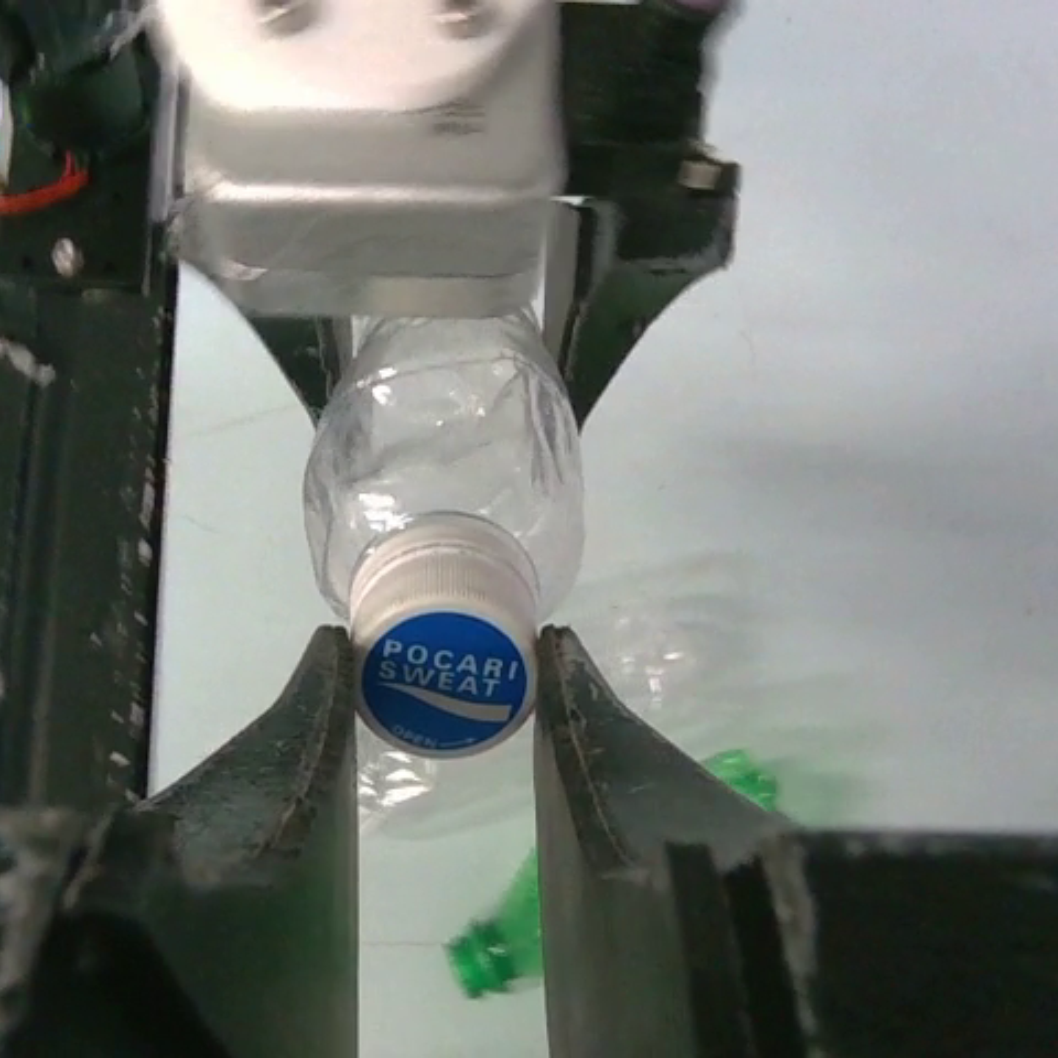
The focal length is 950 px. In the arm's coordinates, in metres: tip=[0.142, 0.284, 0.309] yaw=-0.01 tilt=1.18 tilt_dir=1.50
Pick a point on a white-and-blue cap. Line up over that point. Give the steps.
White-and-blue cap: pixel (446, 660)
Where the gripper would land: (452, 644)
Offset right in the image: about -0.002 m
Offset up in the image: about -0.004 m
Image right, in the arm's axes = (cos(yaw), sin(yaw)) = (cos(-0.01), sin(-0.01)) = (1.000, -0.010)
Image up, in the arm's axes = (-sin(yaw), cos(yaw)) = (0.010, 1.000)
Move = offset right * image right + offset up * image up = -0.002 * (1.000, -0.010) + (-0.004) * (0.010, 1.000) = (-0.002, -0.004) m
Target = tip + move = (0.142, 0.284) + (-0.002, -0.004) = (0.140, 0.280) m
Length of the move = sqrt((-0.002)^2 + (-0.004)^2) = 0.004 m
Lined up before moving (within 0.02 m)? 0.004 < 0.02, so yes
